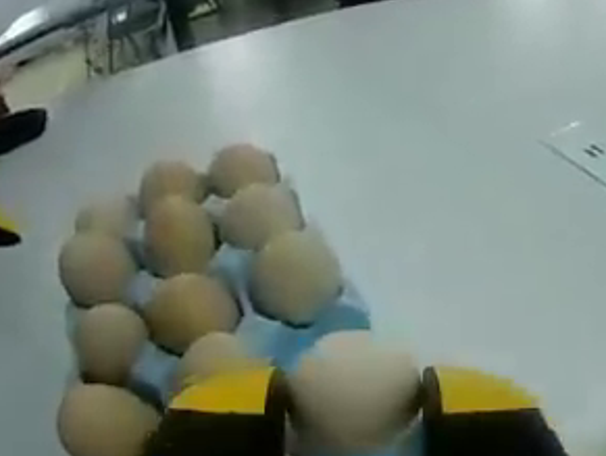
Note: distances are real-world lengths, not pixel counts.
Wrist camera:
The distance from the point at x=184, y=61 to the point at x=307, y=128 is 11.7 in.
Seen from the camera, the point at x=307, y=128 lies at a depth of 14.9 in.
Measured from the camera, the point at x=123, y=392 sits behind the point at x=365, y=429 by 2.3 in.
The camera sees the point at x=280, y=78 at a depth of 18.5 in.
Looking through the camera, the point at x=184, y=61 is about 22.5 in away.
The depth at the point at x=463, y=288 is 9.0 in.
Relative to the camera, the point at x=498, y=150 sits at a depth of 12.3 in.
